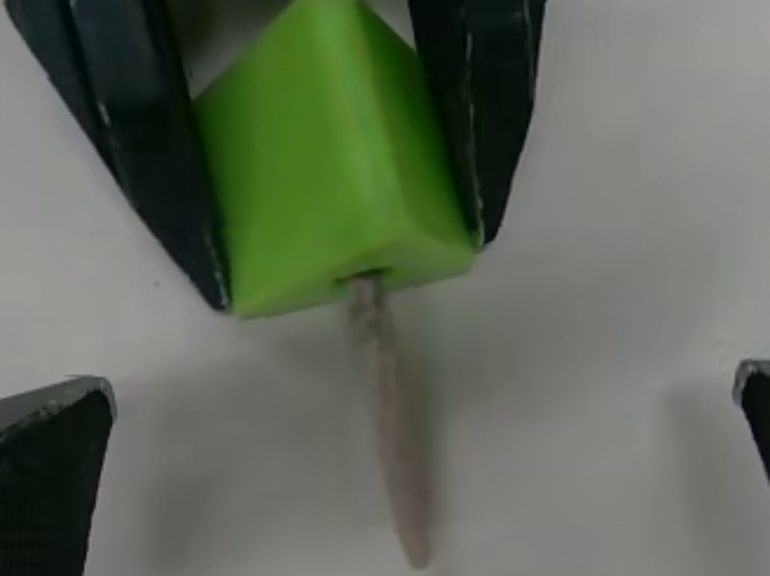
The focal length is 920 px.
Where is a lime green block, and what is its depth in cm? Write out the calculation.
Location: (321, 127)
Edges: (295, 0), (353, 275)
Apparent span = sqrt((353 - 295)**2 + (275 - 0)**2) = 281 px
Physical span ~ 3.1 cm
Distance = focal length * physical span / apparent span = 920 * 3.1 / 281 = 10.1 cm
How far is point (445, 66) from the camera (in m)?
0.109
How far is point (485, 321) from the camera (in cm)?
11.8
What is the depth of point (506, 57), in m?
0.104
